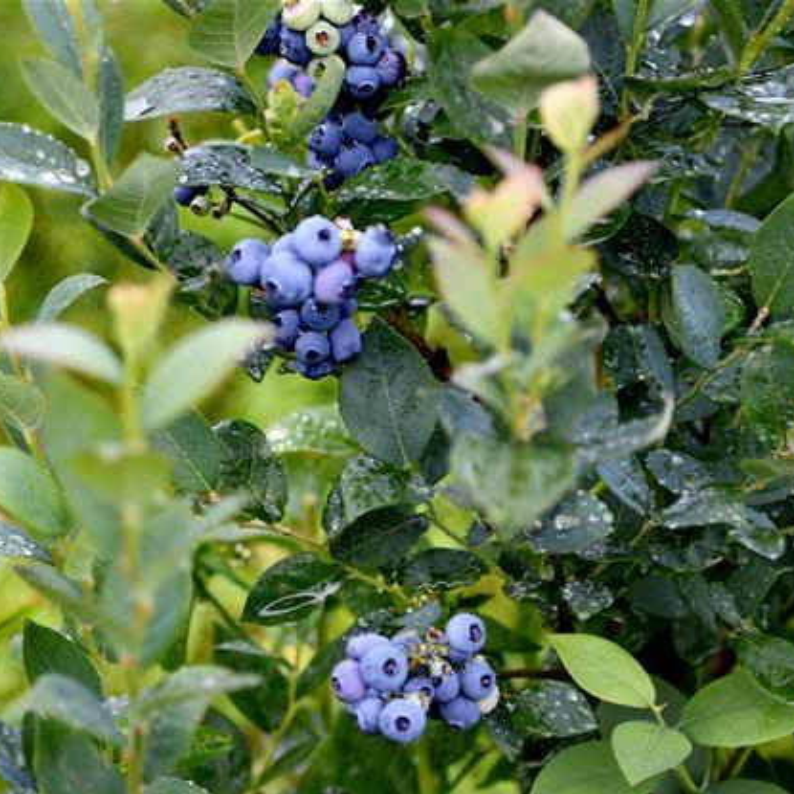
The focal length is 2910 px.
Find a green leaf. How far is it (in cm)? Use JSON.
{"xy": [16, 155], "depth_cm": 91.2}
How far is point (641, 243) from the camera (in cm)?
98.5
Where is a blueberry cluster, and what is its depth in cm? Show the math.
Location: (314, 286)
Endpoints: (299, 372), (330, 220)
Span in the image = √((330 - 299)² + (372 - 220)²) = 155 px
Actual span ≈ 4.8 cm
Depth = focal length × actual span / span in the image = 2910 × 4.8 / 155 = 90.1 cm
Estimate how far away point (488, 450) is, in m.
0.776
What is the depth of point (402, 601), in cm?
98.7
